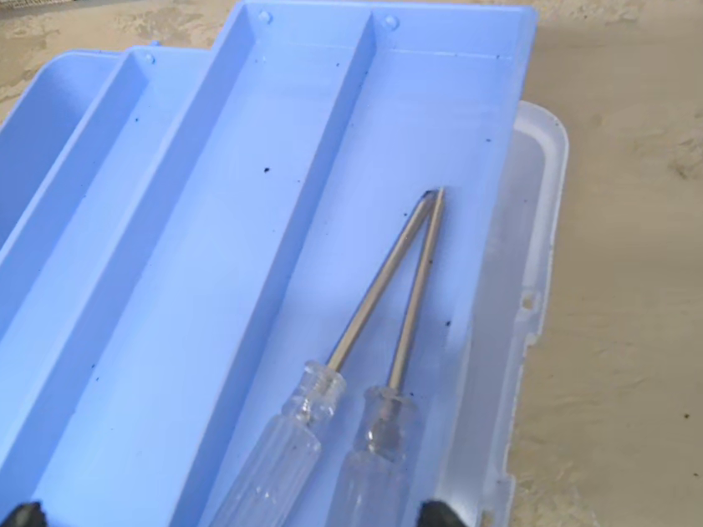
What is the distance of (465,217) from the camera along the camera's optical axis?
202 mm

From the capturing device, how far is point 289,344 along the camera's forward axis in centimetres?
18.8

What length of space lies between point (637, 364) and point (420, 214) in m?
0.146

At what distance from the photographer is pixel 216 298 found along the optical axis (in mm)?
201

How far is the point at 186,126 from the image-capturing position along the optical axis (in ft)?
0.736

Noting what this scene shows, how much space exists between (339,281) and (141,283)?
7.6 centimetres

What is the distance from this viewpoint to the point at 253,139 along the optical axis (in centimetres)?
23.5

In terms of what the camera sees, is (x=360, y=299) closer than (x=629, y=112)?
Yes

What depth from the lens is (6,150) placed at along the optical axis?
330mm

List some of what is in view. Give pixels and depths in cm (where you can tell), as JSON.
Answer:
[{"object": "outer tray", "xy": [417, 142], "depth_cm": 22.4}, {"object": "white lid", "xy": [534, 211]}]

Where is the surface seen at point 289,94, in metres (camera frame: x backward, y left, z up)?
(-0.244, 0.028, 0.070)

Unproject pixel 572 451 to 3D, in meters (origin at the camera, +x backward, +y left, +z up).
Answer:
(-0.274, -0.089, -0.074)

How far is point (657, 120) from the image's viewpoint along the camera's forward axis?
34.5cm

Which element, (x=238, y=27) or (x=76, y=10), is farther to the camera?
(x=76, y=10)

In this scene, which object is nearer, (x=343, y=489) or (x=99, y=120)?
(x=343, y=489)

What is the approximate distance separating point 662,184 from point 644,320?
0.243 ft

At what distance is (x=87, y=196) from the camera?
28.0 cm

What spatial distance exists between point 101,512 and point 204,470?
4.2cm
